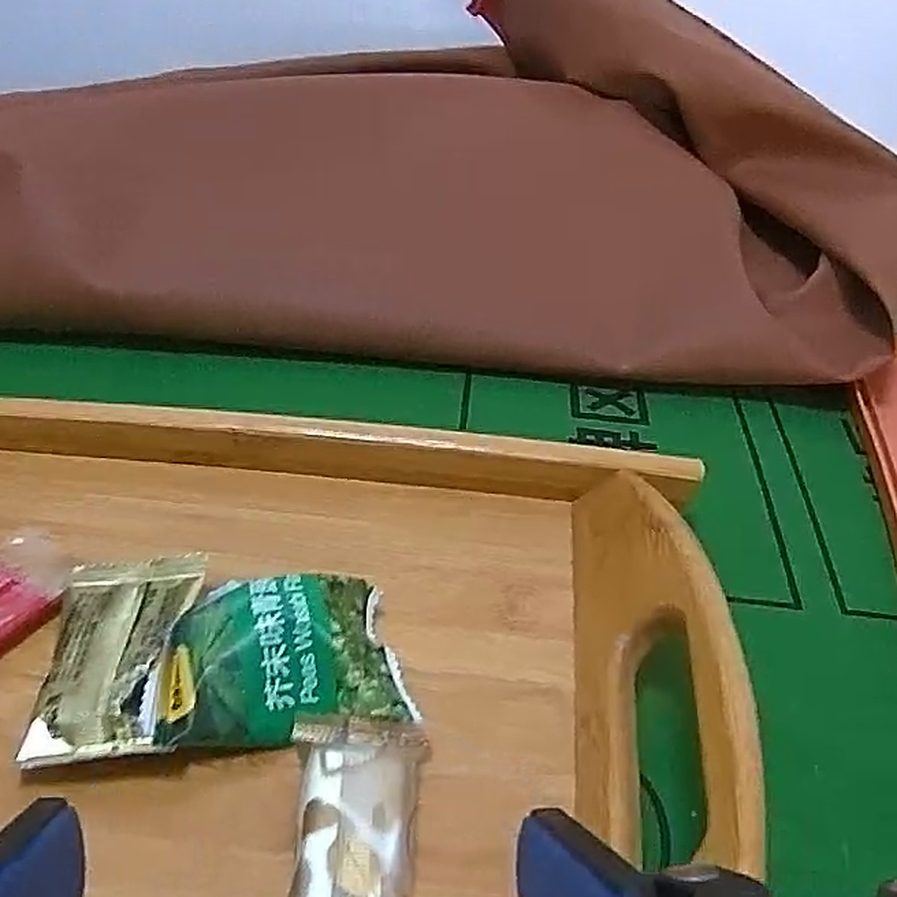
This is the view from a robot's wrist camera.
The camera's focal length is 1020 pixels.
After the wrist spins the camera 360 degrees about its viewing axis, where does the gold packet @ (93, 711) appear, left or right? left
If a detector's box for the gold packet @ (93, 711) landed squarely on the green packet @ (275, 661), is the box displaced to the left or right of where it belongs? right
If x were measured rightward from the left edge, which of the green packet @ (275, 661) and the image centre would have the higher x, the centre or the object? the centre
